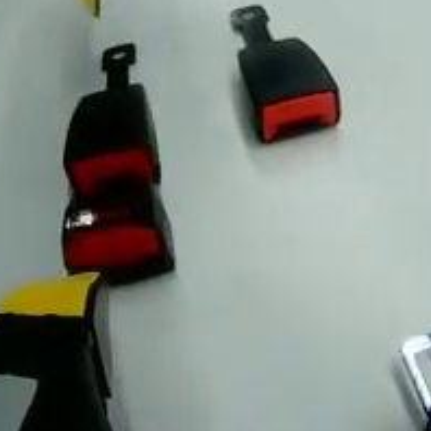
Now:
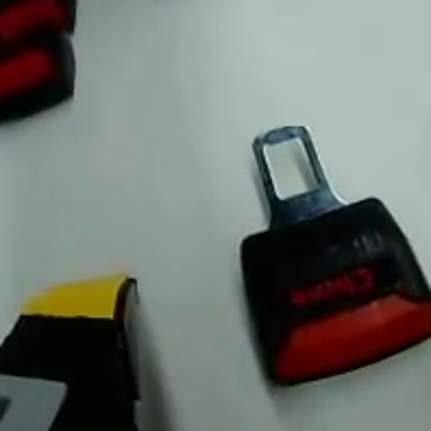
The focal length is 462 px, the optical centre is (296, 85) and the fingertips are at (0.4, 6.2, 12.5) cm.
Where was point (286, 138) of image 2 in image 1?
[428, 343]
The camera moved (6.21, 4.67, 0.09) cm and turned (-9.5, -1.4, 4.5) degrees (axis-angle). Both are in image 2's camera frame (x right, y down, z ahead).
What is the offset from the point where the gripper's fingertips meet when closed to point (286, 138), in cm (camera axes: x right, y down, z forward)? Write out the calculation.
Match in image 1: (428, 343)
Lens distortion: too large to triangulate
Estimated depth ≈ 17.6 cm
Right of the camera = (x - centre x) * depth / focal length = (286 - 296) * 17.6 / 462 = -0.4 cm
Down from the camera = (y - centre y) * depth / focal length = (138 - 85) * 17.6 / 462 = 2.0 cm
From the fingertips = (right, down, depth) - fingertips = (-0.4, 2.0, 17.6) - (0.4, 6.2, 12.5) = (-0.8, -4.2, 5.1) cm
Would closing now pinch that exact spot? no
